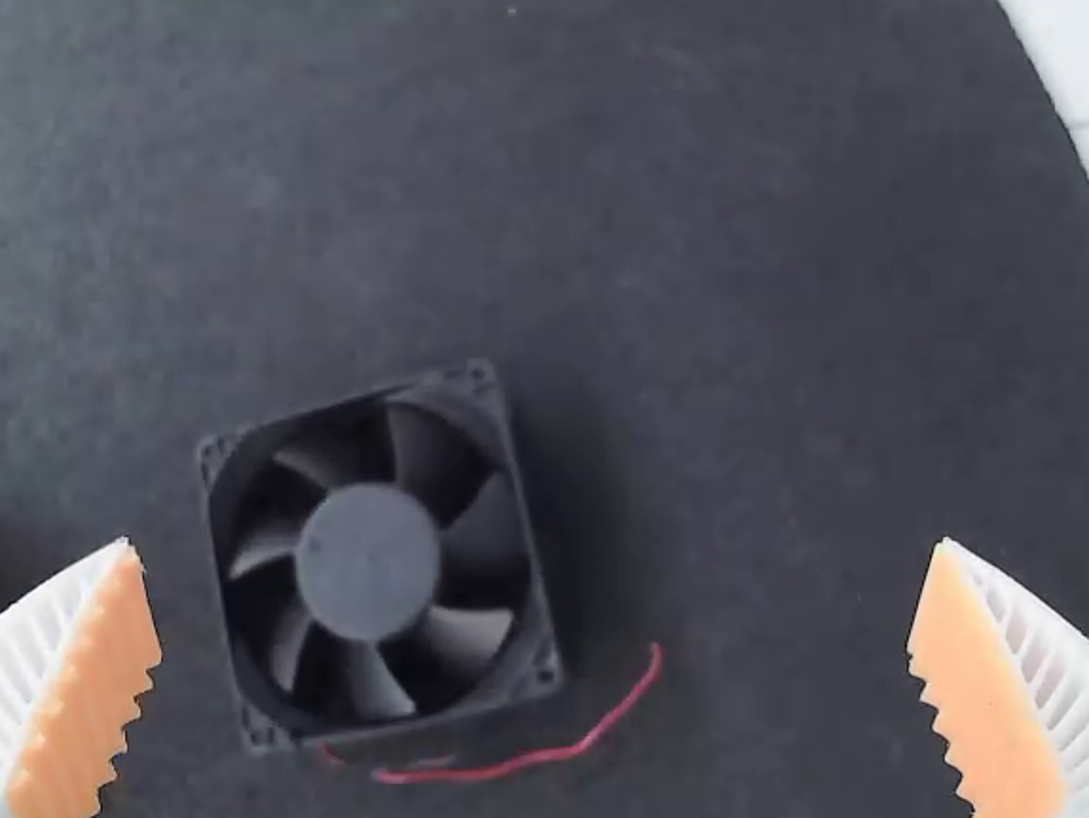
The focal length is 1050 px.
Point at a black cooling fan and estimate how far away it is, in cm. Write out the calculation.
Location: (384, 602)
Edge pixels: (339, 403), (409, 725)
Size in pixels = sqrt((409 - 339)^2 + (725 - 403)^2) = 330 px
Physical size: about 9.5 cm
Depth = focal length * physical size / size in pixels = 1050 * 9.5 / 330 = 30.2 cm
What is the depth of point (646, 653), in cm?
29.8
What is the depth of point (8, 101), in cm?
39.6
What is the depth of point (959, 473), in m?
0.300
